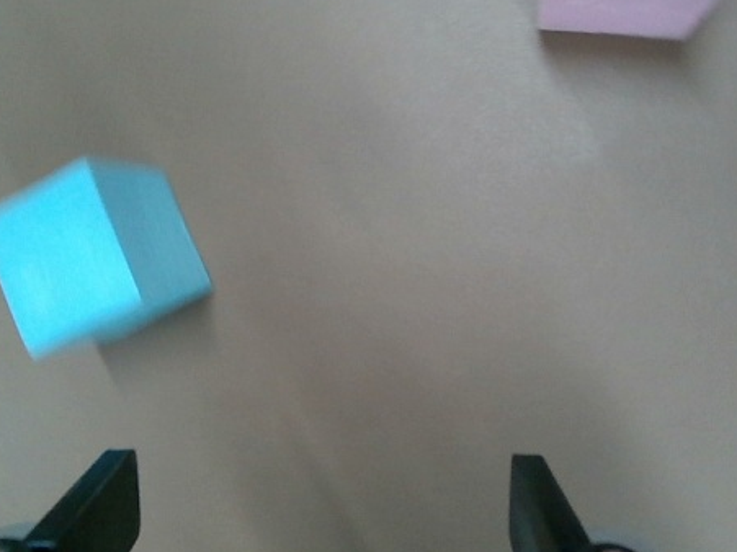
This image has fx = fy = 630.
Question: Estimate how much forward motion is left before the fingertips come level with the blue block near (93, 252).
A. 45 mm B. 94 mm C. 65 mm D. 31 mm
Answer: B. 94 mm

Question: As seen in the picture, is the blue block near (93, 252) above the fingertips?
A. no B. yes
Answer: B. yes

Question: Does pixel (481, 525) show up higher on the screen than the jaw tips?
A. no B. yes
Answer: A. no

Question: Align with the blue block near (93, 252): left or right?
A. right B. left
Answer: B. left

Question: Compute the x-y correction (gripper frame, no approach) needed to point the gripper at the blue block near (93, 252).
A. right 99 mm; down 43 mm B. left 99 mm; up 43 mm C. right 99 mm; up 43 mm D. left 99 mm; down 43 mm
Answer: B. left 99 mm; up 43 mm

